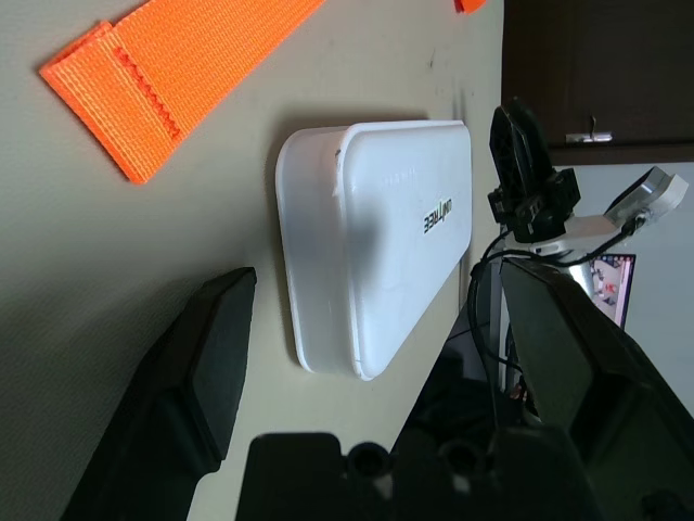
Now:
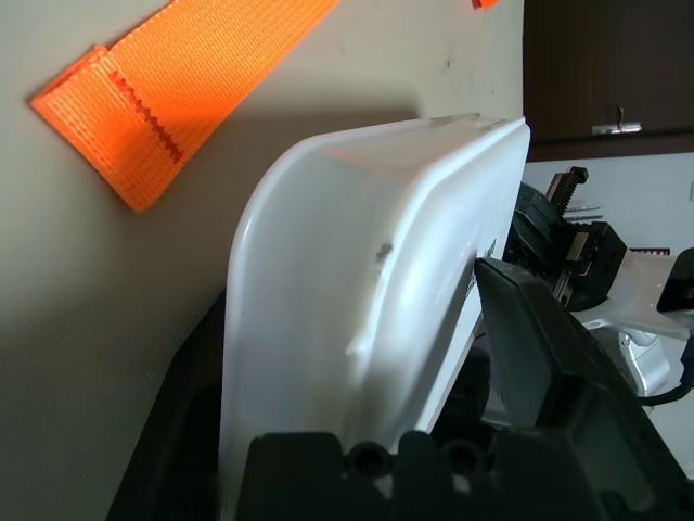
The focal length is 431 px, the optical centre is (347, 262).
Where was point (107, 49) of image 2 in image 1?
[112, 25]
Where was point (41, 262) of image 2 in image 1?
[45, 225]
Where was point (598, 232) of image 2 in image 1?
moved
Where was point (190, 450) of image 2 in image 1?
on the gripper
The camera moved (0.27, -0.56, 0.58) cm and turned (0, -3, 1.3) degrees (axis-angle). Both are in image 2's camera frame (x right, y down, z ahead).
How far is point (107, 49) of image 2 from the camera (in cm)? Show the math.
In image 1: (112, 25)
Lens distortion: small
Corrected for the turn = (112, 25) rotated by (0, 3, -1.3) degrees = (135, 36)
Disparity in x = 135 - 107 = 28 px
Pixels from centre = 135 - 347 = -212 px
Depth = (focal length · move right - pixels from centre · move ahead) / disparity = (431 · 0.27 - (-212) · 0.58) / 28 = (116.37 - (-122.96)) / 28 = 239.33 / 28 = 8.5 cm
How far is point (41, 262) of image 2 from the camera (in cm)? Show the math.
In image 1: (45, 225)
Lens distortion: small
Corrected for the turn = (45, 225) rotated by (0, 3, -1.3) degrees = (77, 233)
Disparity in x = 77 - 41 = 36 px
Pixels from centre = 77 - 347 = -270 px
Depth = (focal length · move right - pixels from centre · move ahead) / disparity = (431 · 0.27 - (-270) · 0.58) / 36 = (116.37 - (-156.6)) / 36 = 272.97 / 36 = 7.6 cm
